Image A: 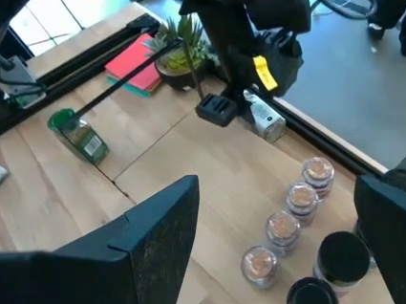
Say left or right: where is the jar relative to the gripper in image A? right
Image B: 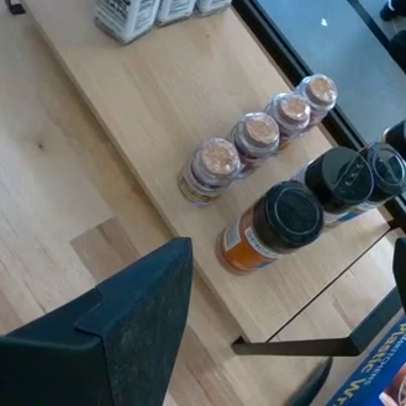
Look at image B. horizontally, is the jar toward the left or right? right
